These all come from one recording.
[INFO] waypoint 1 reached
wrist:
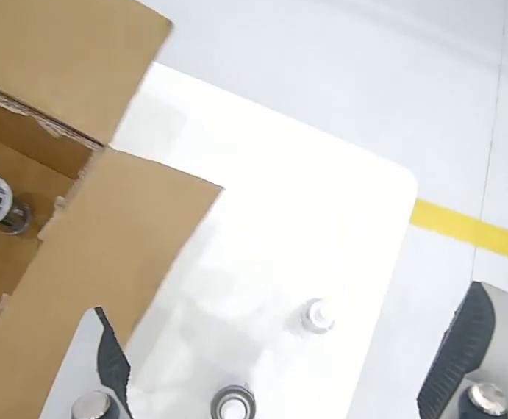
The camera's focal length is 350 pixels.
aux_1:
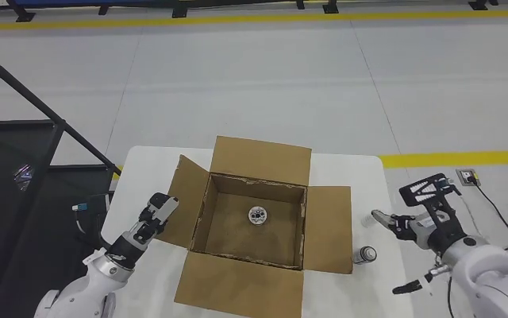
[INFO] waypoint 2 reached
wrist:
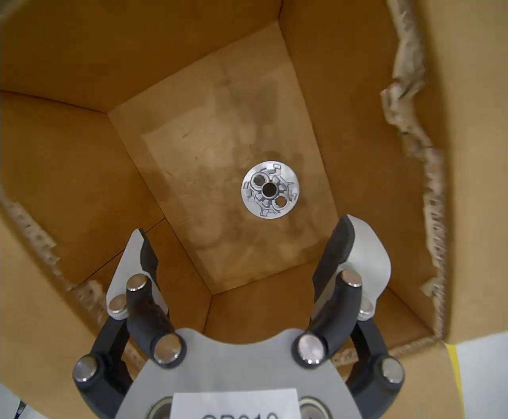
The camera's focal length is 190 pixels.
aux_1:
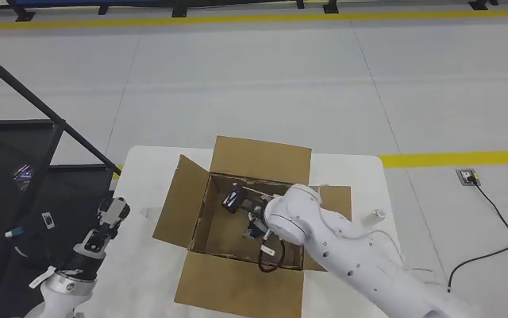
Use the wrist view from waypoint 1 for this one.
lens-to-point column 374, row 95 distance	130.9 cm.
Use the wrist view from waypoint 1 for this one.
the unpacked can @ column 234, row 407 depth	39.1 cm.
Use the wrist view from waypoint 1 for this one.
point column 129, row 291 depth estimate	25.8 cm.
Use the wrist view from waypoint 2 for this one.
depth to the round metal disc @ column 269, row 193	19.9 cm.
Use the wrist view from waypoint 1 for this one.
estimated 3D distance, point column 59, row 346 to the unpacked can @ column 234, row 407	22.0 cm.
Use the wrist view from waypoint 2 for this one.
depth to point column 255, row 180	19.7 cm.
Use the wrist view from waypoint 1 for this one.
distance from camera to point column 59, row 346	25.6 cm.
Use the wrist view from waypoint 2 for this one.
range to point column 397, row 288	17.8 cm.
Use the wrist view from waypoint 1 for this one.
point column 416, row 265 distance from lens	103.3 cm.
